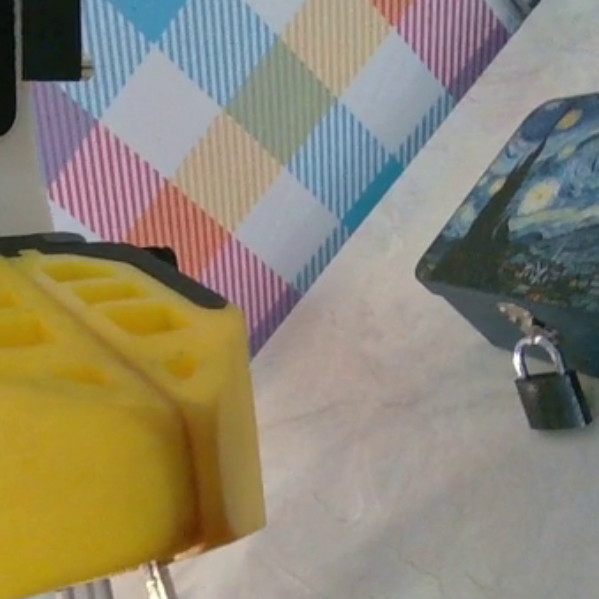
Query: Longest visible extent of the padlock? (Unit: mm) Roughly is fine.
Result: 50
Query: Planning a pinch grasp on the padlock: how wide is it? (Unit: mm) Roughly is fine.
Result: 29
